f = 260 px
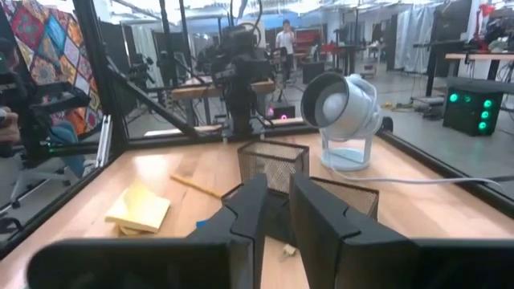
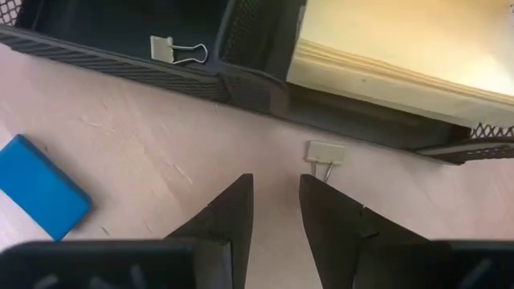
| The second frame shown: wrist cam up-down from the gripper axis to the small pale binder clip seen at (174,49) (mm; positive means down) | -54 |
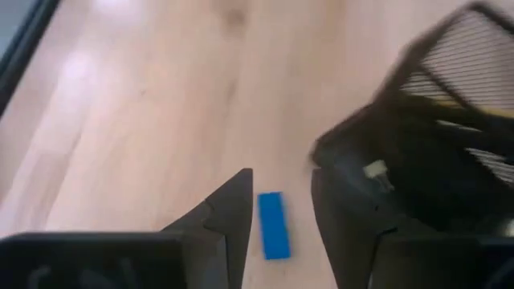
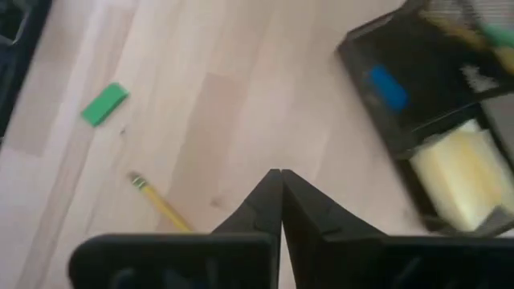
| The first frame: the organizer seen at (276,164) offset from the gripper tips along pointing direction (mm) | 262 |
